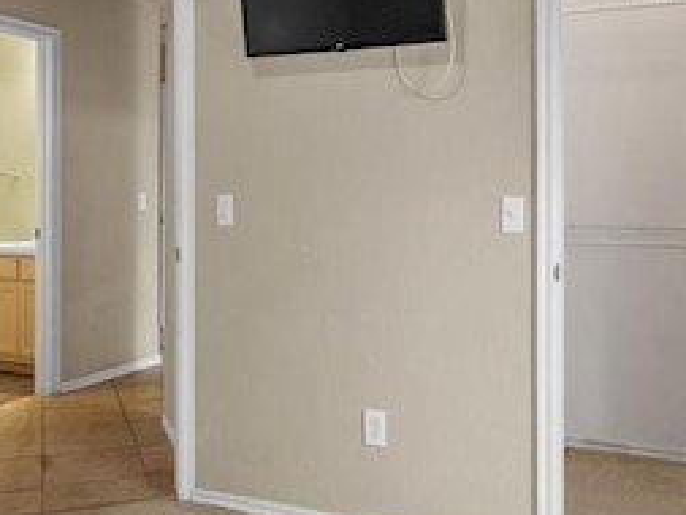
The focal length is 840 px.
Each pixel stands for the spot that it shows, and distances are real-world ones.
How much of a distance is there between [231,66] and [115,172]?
97.4 inches

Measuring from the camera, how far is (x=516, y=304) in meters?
2.64

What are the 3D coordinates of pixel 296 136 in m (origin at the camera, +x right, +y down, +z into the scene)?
(-0.16, -0.43, 2.95)

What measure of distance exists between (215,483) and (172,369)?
0.49 metres

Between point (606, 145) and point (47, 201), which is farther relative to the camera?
point (47, 201)

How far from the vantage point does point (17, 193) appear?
6.00 meters

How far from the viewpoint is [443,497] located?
279cm

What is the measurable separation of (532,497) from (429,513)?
14.3 inches

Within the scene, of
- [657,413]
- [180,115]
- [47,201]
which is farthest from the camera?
[47,201]

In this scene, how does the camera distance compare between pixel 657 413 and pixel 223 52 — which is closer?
pixel 223 52

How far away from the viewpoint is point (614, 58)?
3688 millimetres

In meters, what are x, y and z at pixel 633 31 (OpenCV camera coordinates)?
(1.29, -1.01, 3.64)

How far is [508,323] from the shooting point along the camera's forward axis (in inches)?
104

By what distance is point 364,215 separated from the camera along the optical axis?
9.37ft

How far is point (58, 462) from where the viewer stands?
375cm

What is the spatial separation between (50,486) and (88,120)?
238 cm

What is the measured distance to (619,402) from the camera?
12.4 feet

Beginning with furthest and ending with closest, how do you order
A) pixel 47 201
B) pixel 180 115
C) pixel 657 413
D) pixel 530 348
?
pixel 47 201 > pixel 657 413 > pixel 180 115 > pixel 530 348

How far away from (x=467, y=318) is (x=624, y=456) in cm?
151

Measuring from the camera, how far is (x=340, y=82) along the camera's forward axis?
2.86 meters

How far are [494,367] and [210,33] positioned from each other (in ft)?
5.18

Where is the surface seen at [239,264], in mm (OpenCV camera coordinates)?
(-377, 20, 3089)
